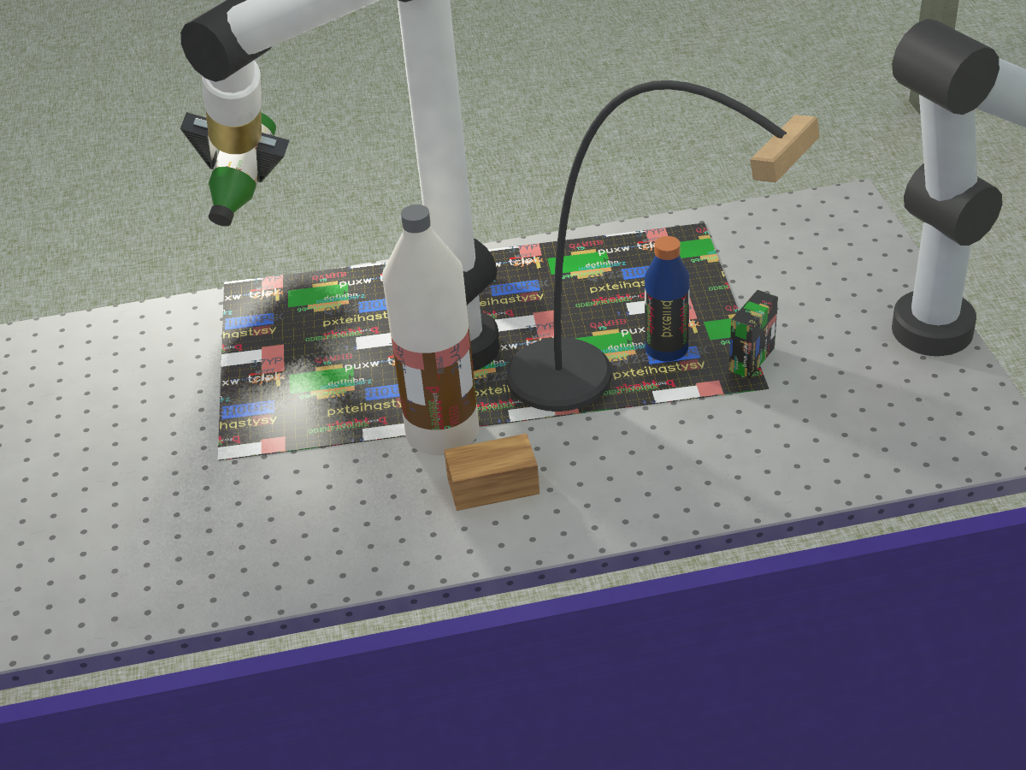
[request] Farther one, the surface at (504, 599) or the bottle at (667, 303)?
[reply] The surface at (504, 599)
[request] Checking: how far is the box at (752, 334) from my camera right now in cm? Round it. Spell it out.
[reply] One hundred seventy-eight centimetres
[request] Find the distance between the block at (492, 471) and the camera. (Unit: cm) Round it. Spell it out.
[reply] One hundred sixty-six centimetres
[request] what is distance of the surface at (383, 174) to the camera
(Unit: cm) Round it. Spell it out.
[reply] Three hundred forty-one centimetres
